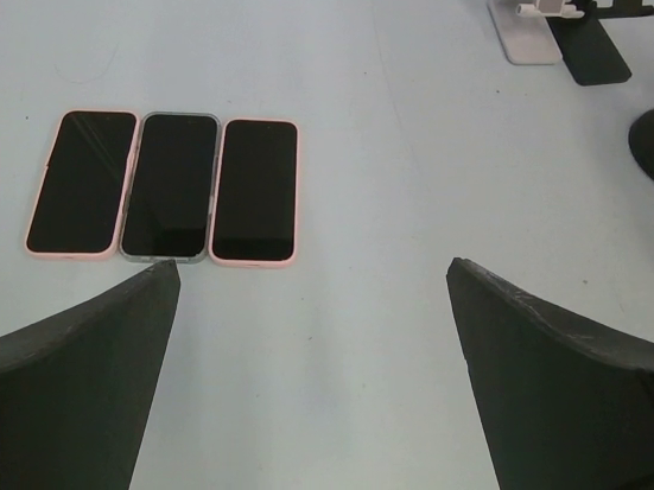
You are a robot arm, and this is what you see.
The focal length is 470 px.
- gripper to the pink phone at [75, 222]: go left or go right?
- left
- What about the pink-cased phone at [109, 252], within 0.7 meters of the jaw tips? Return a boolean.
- true
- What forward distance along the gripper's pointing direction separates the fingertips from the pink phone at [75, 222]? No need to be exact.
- 0.16 meters
